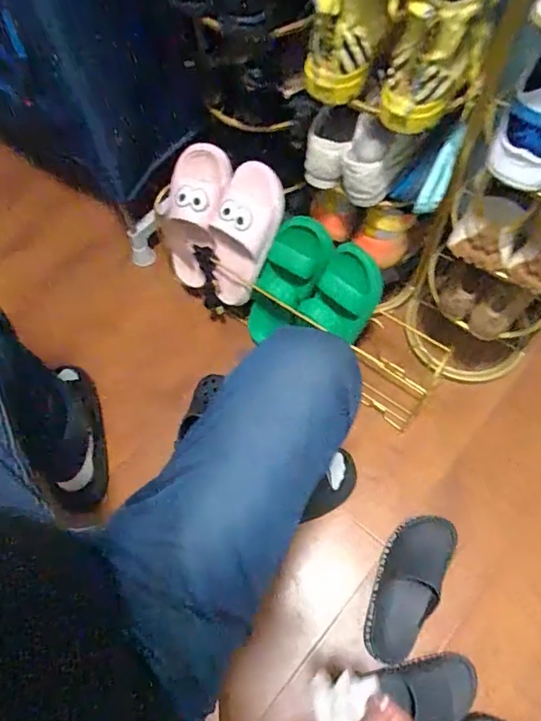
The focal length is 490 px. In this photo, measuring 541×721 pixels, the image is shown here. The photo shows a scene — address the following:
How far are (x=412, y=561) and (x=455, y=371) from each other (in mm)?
378

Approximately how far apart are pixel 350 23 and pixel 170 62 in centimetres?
30.0

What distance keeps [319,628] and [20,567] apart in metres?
0.564

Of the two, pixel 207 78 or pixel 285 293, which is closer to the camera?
pixel 207 78

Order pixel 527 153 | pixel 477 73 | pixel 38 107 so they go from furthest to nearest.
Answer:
pixel 38 107 > pixel 477 73 > pixel 527 153

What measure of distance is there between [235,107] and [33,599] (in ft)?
2.544

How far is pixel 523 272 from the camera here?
26.77 inches

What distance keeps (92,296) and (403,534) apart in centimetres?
81.4

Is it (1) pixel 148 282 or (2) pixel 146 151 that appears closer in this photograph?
(2) pixel 146 151

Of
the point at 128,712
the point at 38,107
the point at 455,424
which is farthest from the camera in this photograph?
the point at 38,107

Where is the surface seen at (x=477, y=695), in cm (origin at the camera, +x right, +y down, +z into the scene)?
(34.8, 56.3, 73.8)

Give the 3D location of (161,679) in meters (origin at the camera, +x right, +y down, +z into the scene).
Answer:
(-0.096, 0.282, 0.407)

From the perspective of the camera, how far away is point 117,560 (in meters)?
0.432

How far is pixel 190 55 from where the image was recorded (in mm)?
755

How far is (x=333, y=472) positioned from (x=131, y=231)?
2.163ft

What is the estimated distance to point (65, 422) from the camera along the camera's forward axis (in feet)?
2.681

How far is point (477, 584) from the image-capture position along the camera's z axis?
0.813 meters

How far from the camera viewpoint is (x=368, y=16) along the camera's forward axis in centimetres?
59.4

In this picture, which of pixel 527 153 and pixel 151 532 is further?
pixel 527 153

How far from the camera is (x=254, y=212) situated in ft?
2.889

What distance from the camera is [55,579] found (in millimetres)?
412

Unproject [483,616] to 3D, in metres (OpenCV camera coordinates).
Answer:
(0.375, 0.453, 0.791)

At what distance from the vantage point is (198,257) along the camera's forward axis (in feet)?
3.164
